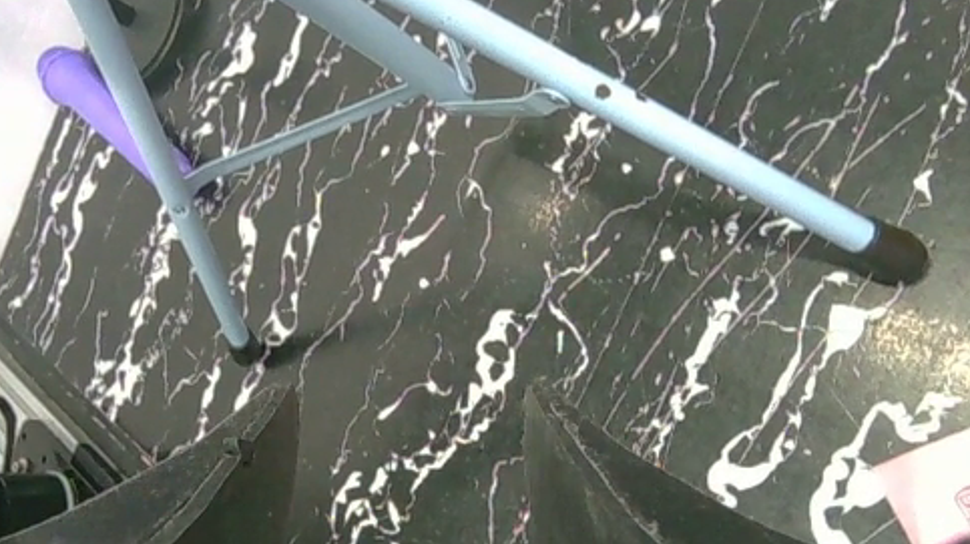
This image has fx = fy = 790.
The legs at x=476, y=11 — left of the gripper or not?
no
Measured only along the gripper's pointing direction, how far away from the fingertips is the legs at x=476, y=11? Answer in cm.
14.7 centimeters
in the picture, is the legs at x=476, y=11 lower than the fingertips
no
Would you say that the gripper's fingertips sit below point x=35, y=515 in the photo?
no
